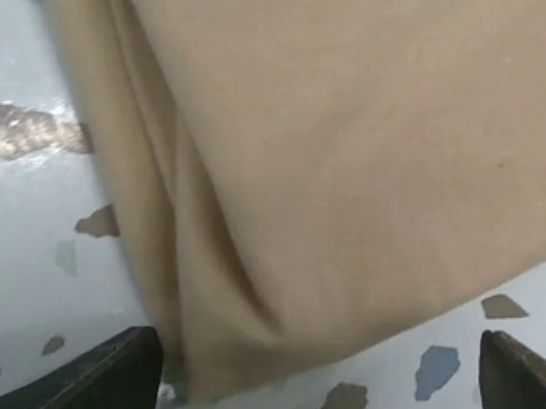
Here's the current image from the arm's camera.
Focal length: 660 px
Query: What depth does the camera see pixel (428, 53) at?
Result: 177 millimeters
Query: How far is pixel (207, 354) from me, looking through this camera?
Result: 148 millimeters
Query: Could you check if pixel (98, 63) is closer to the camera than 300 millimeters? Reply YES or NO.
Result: YES
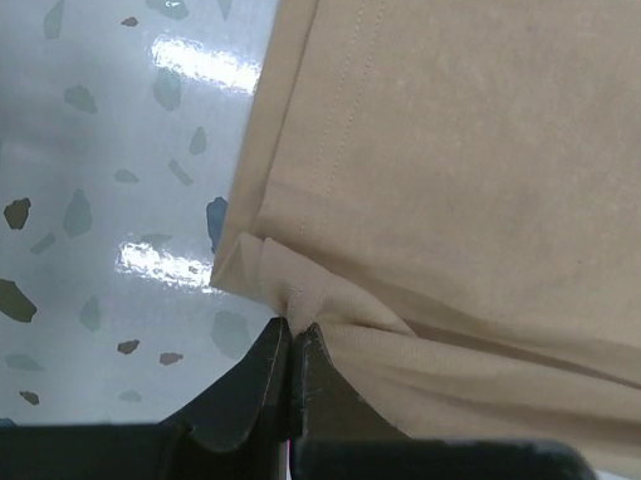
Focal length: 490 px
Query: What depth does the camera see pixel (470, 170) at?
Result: 178 millimeters
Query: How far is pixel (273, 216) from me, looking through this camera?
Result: 178 millimeters
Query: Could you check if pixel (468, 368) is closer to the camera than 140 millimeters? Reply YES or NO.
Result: NO
